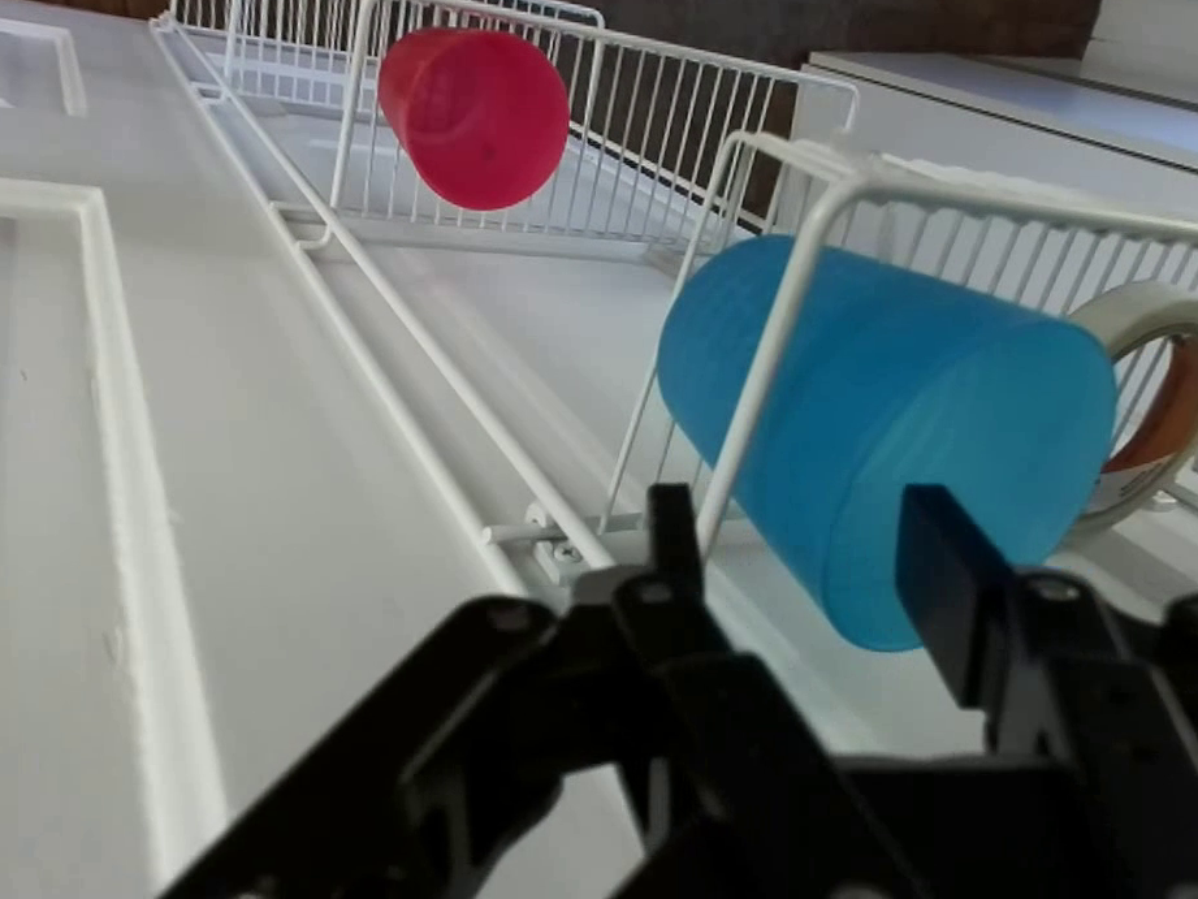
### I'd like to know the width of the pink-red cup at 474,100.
Close to 3.2 inches.

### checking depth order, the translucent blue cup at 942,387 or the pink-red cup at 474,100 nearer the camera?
The translucent blue cup is in front.

